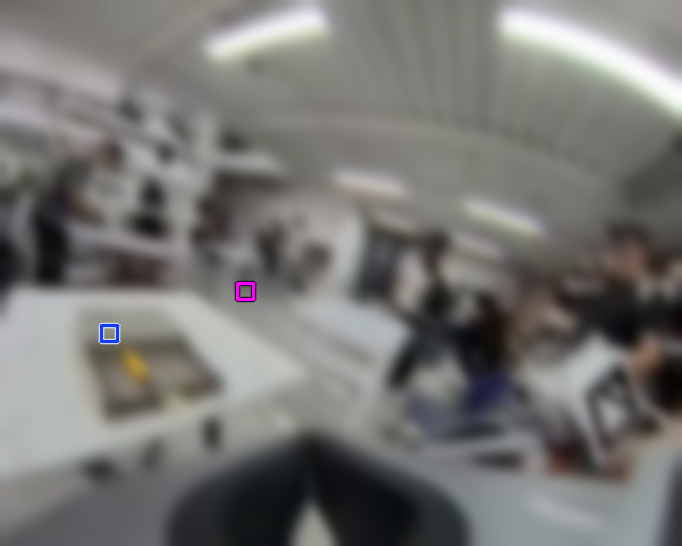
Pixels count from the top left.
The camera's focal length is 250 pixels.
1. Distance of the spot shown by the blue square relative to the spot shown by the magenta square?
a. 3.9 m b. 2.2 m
a
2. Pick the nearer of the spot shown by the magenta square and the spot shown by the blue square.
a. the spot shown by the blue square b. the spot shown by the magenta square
a
